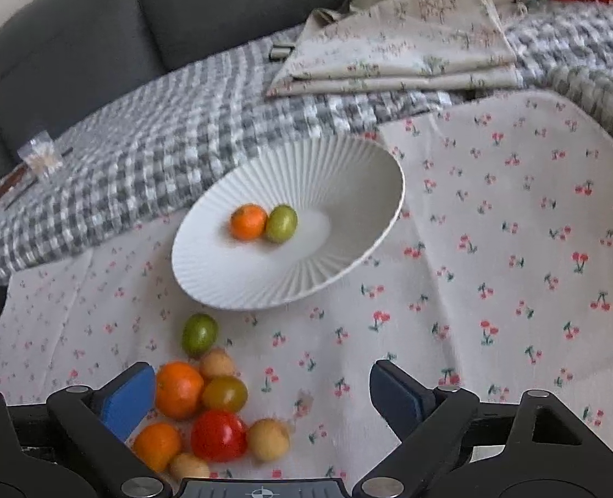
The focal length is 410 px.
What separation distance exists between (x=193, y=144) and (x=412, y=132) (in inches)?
10.51

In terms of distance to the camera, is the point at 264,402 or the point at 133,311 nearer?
the point at 264,402

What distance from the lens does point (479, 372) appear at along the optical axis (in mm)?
228

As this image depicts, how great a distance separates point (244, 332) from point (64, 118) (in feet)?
3.086

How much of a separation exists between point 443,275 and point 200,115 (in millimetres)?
399

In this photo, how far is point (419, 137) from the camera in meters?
0.396

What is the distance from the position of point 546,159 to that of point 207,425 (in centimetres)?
34.0

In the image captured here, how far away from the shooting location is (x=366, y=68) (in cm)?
44.1

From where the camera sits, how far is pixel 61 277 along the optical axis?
50.1 centimetres

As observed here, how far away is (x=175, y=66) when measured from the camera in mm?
883

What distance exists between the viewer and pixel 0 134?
96.1 centimetres

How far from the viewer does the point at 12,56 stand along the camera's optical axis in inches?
34.31

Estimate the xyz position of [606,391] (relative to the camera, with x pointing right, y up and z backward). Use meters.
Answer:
(0.176, -0.078, -0.181)

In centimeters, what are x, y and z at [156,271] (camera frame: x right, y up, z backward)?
(-16.0, -2.3, -42.1)

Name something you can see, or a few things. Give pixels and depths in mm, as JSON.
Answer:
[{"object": "green fruit", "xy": [282, 223], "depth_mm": 363}]

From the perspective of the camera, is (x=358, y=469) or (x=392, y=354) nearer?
(x=358, y=469)

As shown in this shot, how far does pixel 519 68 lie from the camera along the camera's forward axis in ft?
1.290

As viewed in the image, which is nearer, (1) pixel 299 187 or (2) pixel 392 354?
(2) pixel 392 354
